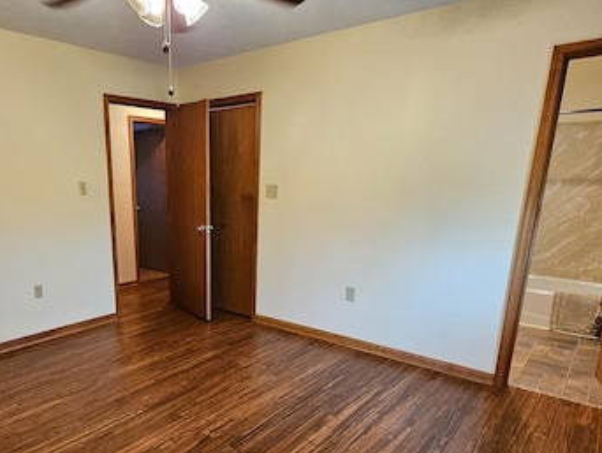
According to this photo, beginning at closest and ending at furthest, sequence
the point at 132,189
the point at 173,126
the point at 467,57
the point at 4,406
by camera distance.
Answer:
the point at 4,406 → the point at 467,57 → the point at 173,126 → the point at 132,189

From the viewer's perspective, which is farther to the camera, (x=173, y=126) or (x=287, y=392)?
(x=173, y=126)

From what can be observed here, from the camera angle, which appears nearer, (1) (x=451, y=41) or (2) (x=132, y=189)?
(1) (x=451, y=41)

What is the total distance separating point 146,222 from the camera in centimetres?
584

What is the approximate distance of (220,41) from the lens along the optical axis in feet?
11.1

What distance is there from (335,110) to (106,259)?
2322mm

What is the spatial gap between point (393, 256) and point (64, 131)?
2.73m

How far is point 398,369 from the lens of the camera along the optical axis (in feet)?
10.2

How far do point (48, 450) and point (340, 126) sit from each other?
9.39ft

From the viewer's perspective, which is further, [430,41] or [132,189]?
[132,189]

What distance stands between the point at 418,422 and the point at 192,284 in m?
2.42

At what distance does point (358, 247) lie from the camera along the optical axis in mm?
3389

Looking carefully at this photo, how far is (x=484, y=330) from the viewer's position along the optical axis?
9.79 ft

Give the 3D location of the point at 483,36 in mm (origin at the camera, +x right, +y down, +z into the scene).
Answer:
(1003, -1078, 2927)

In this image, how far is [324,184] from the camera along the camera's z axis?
3.49 m

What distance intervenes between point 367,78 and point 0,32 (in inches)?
101

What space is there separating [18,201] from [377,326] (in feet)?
9.55

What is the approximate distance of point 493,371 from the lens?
296 cm

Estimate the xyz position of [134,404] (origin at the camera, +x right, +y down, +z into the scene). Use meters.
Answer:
(-1.01, 1.07, 2.28)

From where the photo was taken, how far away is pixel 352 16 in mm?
3079

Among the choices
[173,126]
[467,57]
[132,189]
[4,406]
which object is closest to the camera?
[4,406]

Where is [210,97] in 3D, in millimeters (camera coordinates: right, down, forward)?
(-899, -1163, 4030)

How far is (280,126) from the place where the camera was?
3.66 metres
